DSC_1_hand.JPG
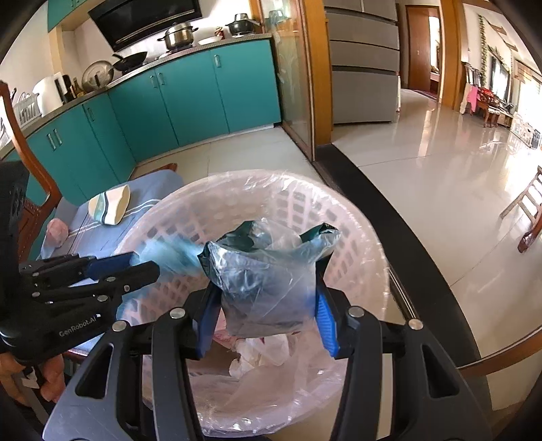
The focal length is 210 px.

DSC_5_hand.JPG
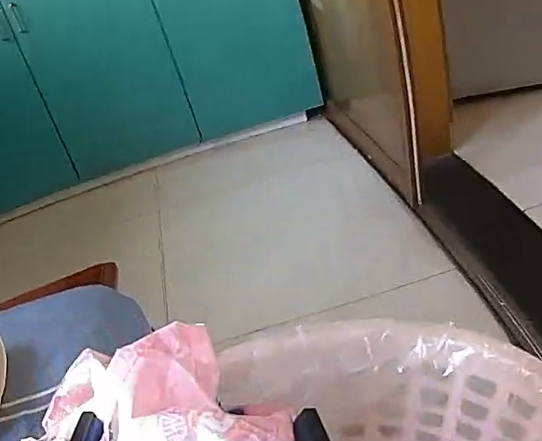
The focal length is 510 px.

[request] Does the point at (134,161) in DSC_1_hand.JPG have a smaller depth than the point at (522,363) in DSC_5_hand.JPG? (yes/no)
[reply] no
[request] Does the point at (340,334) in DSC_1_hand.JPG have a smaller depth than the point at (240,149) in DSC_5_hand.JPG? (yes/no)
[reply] yes
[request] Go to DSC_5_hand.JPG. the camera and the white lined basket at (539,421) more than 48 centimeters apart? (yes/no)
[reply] no
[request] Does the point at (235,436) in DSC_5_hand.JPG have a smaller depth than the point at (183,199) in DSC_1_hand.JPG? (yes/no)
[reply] yes
